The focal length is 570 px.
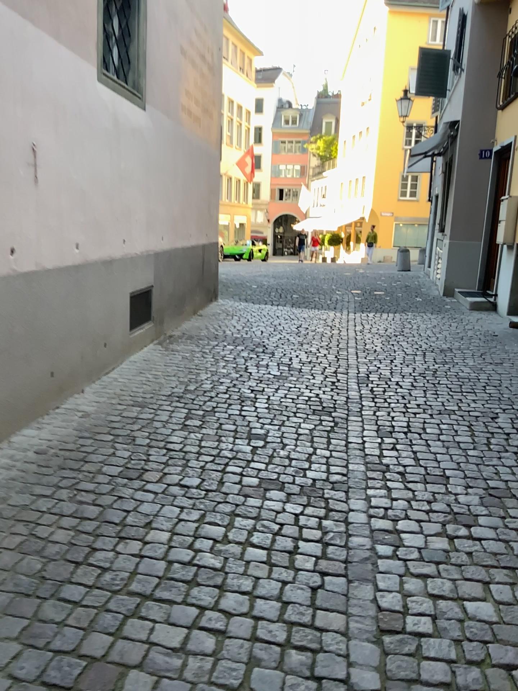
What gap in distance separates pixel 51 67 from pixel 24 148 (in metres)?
0.62

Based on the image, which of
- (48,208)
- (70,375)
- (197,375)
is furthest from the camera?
(197,375)

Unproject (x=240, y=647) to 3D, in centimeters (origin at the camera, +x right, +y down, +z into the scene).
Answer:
(-5, 91, 169)

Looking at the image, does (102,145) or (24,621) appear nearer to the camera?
(24,621)

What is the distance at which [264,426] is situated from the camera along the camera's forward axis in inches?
139

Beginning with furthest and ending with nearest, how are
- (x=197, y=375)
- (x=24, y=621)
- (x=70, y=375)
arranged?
(x=197, y=375), (x=70, y=375), (x=24, y=621)

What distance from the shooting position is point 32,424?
3277 mm

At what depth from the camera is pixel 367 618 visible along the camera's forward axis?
1.86 m

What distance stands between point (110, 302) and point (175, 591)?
305cm

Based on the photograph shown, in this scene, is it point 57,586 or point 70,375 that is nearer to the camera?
point 57,586

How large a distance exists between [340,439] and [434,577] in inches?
53.6

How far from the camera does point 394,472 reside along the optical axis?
9.73 ft

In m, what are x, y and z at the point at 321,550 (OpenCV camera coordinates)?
(0.24, 0.82, 2.22)

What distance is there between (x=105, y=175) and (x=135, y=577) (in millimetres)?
3132

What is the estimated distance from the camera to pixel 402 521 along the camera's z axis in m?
2.47

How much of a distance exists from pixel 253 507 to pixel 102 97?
321cm

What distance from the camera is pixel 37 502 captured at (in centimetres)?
240

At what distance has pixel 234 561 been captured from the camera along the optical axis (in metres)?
2.11

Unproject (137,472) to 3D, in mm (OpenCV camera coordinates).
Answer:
(-580, 648, 2762)

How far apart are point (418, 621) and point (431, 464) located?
1.32m

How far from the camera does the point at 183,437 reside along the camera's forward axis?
3.26 metres

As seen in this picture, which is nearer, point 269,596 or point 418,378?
point 269,596

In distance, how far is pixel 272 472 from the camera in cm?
290
